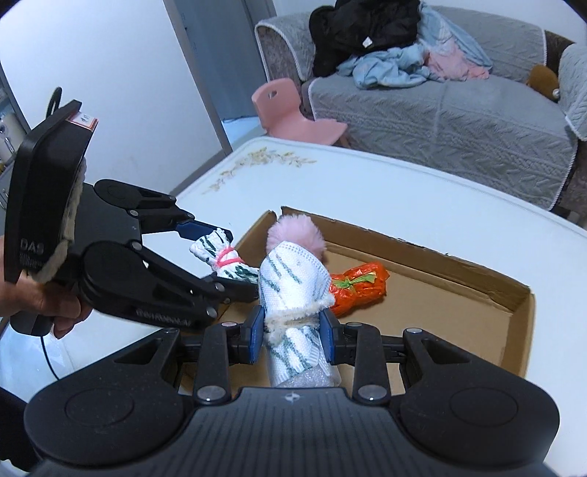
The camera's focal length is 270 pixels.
How far does the camera sit from the spot at pixel [90, 255]? -> 11.1cm
what depth is the spot at pixel [178, 130] at -> 111.3cm
Can you see whether the spot at pixel [84, 236] or the spot at pixel [450, 224] is farther from the camera? -> the spot at pixel [450, 224]
am i right that the spot at pixel [294, 154] is further from camera than the spot at pixel [150, 377]
Answer yes or no. -> yes
Distance of the spot at pixel [265, 382] from the lens? -> 22.4cm
How far off is the spot at pixel [90, 255] from the spot at pixel [450, 224]? -> 35.2cm
